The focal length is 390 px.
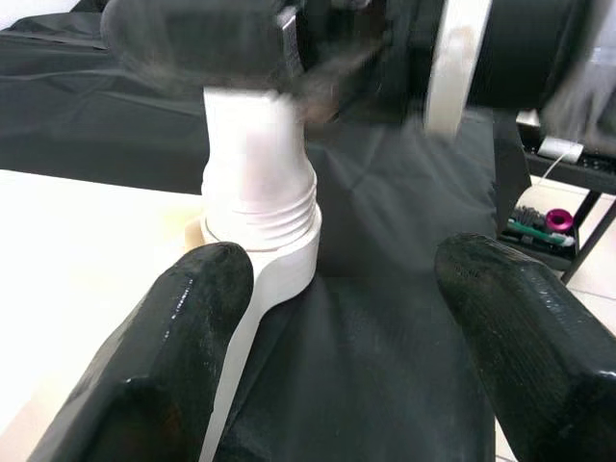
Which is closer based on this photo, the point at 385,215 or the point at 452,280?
the point at 452,280

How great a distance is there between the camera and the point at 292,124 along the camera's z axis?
0.180 metres

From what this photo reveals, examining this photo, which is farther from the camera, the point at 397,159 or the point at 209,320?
the point at 397,159

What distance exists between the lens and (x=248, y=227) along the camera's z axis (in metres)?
0.207

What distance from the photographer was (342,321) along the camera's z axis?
0.736 ft

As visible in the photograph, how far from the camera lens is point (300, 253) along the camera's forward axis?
0.714 ft

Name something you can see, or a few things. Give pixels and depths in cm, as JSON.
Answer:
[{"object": "threaded corner socket", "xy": [261, 216], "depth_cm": 20.3}]

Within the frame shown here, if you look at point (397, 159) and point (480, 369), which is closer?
point (480, 369)

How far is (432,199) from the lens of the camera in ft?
1.039

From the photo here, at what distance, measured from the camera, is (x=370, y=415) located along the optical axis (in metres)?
0.183

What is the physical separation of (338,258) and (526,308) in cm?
19.6

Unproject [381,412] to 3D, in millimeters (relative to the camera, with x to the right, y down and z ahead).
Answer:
(32, 86, 184)

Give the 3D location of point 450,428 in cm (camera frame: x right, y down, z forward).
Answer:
(6.4, 9.2, 18.0)

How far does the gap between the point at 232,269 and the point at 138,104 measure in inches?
16.52

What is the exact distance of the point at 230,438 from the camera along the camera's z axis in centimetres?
17.4

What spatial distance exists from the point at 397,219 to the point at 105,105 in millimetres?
355

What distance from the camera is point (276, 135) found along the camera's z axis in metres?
0.179

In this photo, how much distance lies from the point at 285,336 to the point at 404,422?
0.242ft
